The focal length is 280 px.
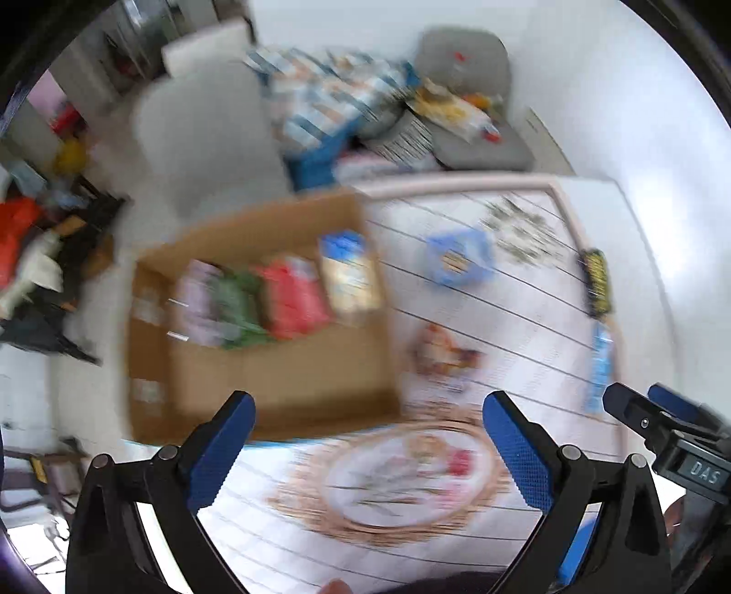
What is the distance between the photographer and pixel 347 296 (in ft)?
0.97

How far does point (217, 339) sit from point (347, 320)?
6.59 inches

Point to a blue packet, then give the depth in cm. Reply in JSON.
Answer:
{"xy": [459, 257], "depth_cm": 35.4}

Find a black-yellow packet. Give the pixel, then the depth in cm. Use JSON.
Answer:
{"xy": [596, 283], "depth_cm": 36.0}

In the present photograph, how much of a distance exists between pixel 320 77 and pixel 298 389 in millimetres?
934

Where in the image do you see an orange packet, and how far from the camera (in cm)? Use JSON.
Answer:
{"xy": [445, 352], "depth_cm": 31.2}

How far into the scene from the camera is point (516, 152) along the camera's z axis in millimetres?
799

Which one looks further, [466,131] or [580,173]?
[466,131]

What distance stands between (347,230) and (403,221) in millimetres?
97

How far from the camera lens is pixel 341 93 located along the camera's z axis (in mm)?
663

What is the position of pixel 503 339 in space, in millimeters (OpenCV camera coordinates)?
(189, 39, 358)

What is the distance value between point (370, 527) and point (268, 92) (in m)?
1.07

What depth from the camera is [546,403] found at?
0.34 metres

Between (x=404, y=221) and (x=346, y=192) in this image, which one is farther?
(x=404, y=221)

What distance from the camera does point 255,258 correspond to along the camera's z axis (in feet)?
1.20

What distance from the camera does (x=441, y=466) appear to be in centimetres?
31.7

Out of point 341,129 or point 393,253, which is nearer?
point 393,253

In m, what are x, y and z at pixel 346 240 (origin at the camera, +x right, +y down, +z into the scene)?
(-0.024, -0.081, 0.312)

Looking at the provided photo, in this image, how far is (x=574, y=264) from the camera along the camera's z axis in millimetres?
389

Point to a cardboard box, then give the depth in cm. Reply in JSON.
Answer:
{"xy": [273, 365], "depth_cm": 34.1}

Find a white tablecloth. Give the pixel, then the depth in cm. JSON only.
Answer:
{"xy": [525, 320], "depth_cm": 36.4}

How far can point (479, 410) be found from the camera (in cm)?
33.5

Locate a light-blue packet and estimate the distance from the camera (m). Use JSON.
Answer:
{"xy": [600, 365], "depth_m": 0.332}
